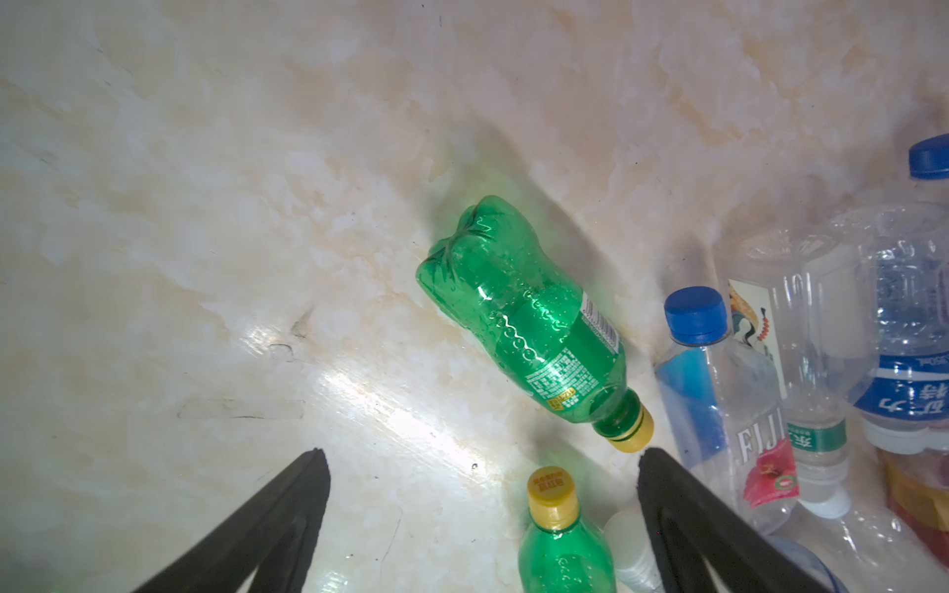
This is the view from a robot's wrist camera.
What advance is still needed to bring the fingertips level with the green bottle near [489, 276]?
0.075 m
How far left or right of the fingertips is the white cap near [835, 507]?
right by 0.269 m
how far left or right do the fingers have to go to be in line with the green bottle near [489, 276]
right by 0.006 m
What distance is the white cap near [835, 507] from the camera at?
0.249 m
Up or down, and how much, to bring the fingers in line with the green bottle near [489, 276] in the wrist camera picture?
up by 0.022 m
